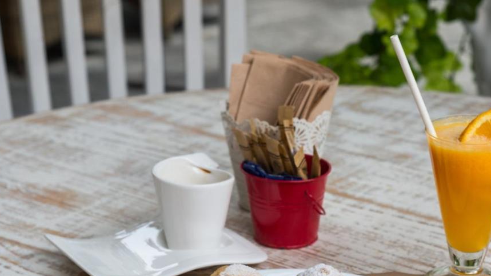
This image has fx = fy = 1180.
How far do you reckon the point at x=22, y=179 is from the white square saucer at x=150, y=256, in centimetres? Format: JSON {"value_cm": 25.6}
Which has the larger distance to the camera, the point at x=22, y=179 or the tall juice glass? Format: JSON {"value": "point at x=22, y=179"}
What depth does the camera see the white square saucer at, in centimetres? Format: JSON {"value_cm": 102.2}
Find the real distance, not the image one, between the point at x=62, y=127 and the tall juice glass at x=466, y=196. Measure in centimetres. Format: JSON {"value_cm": 58.2}
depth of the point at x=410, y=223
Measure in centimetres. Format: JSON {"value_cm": 112.6}
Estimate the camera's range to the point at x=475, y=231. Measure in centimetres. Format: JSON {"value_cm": 99.1}
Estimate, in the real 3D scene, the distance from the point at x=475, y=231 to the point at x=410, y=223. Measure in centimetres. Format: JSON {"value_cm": 14.2}
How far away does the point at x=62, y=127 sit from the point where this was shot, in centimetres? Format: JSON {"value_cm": 137.1}
